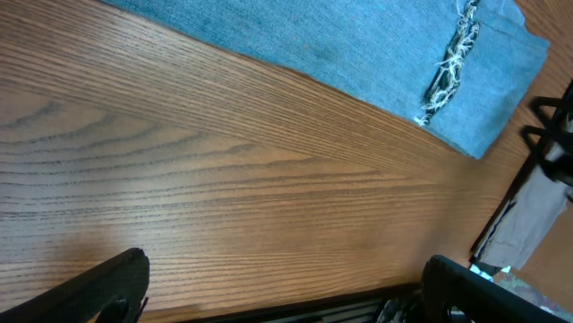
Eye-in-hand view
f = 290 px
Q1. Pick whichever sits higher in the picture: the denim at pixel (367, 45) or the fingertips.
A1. the denim at pixel (367, 45)

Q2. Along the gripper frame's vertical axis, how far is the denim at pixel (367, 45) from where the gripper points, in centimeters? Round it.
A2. 5 cm up

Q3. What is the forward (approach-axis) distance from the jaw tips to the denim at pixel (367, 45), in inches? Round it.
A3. 9 in

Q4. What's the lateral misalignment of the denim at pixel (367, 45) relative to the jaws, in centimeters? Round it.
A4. 8 cm right

